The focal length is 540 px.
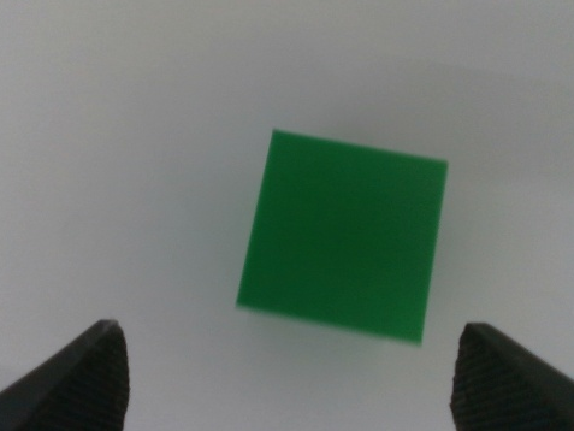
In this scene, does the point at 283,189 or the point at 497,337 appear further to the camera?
the point at 283,189

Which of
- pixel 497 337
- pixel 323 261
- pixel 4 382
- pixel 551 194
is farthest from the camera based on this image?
pixel 551 194

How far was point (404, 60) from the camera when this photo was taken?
0.729 feet

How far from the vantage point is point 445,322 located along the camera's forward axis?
202 mm

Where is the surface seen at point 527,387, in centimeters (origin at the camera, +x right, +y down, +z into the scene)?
(4.0, 2.8, 9.3)

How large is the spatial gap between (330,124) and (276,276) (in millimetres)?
81

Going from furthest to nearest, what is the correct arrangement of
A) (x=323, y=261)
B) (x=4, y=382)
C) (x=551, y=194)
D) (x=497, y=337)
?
(x=551, y=194) → (x=4, y=382) → (x=323, y=261) → (x=497, y=337)

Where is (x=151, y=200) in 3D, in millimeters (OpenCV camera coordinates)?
(-52, -6, 207)

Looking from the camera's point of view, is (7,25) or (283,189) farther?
(7,25)

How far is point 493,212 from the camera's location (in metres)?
0.211

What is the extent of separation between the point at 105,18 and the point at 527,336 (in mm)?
204

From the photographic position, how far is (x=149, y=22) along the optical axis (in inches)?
8.72

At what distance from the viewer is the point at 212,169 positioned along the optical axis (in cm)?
21.0

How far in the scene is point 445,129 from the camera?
21.6 centimetres

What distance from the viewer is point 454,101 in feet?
0.718

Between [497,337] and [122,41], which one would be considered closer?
[497,337]

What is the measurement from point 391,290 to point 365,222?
22 mm

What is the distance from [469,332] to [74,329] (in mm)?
142

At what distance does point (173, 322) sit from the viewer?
19.8 cm

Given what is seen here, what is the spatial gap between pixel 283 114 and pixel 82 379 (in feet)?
0.477

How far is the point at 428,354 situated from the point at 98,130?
15.1 cm

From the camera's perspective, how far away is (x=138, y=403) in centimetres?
19.1

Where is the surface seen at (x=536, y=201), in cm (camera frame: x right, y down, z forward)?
(9.3, -0.5, 21.2)
